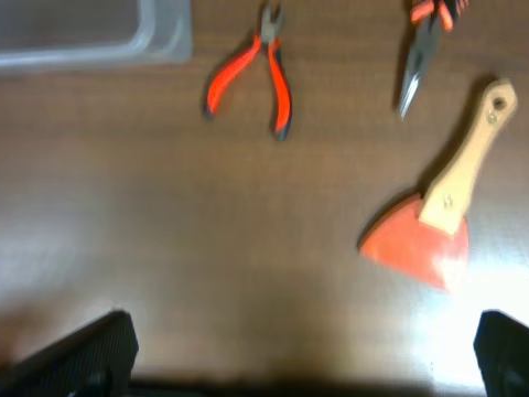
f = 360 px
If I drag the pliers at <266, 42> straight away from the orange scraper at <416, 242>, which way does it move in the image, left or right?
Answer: left
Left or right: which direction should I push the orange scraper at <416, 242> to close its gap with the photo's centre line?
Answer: left
